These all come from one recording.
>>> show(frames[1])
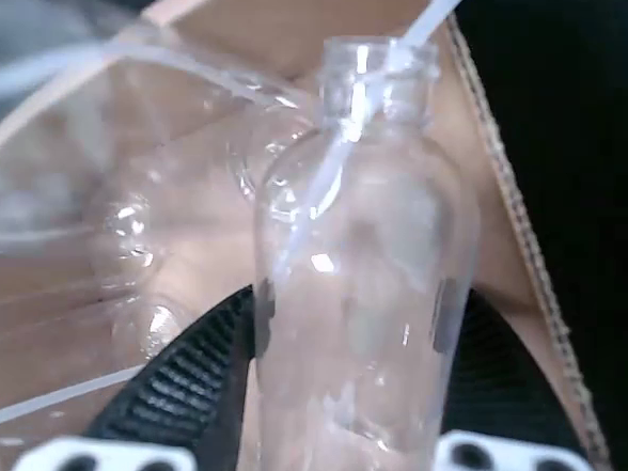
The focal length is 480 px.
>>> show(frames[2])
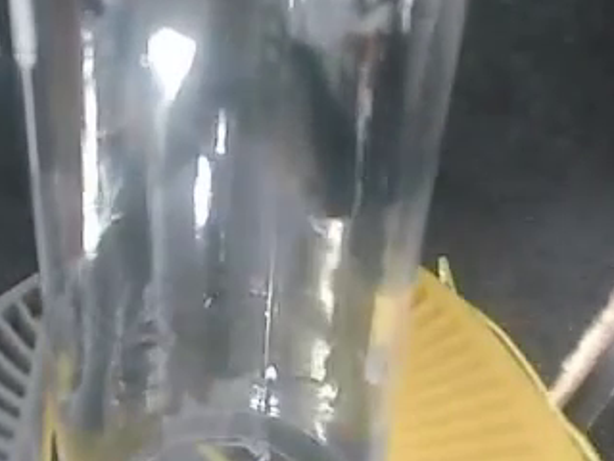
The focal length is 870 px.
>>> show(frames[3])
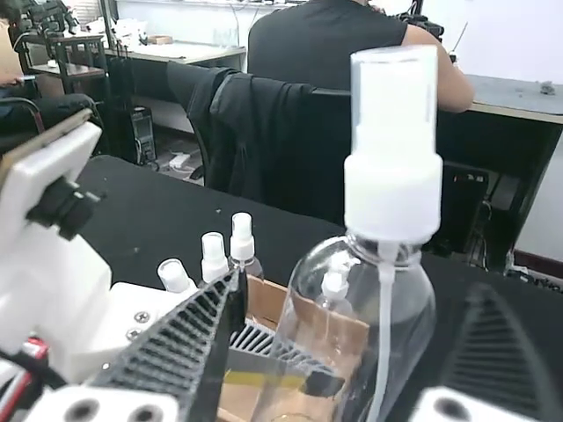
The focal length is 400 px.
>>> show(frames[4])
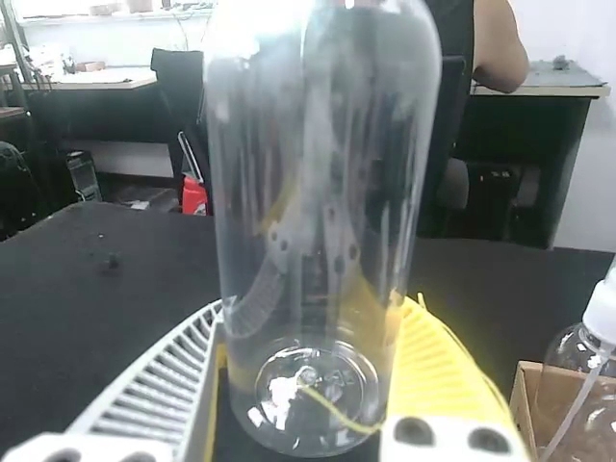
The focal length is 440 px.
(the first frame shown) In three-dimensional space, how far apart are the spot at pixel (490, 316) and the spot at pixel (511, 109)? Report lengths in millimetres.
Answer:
54
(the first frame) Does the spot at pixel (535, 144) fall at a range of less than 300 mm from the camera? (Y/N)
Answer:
Y
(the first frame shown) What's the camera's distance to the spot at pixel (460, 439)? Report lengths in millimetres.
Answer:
81
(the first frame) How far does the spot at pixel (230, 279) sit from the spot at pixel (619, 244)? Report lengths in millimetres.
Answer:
120
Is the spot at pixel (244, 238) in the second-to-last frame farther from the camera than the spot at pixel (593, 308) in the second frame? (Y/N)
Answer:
Y
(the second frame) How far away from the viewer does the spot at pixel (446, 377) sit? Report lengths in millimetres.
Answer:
141
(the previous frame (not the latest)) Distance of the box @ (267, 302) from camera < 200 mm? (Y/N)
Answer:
N
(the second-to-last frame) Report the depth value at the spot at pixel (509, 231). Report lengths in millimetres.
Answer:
1600
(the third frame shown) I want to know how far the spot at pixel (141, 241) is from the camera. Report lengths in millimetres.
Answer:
552
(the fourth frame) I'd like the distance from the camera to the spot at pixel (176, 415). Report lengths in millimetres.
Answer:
86
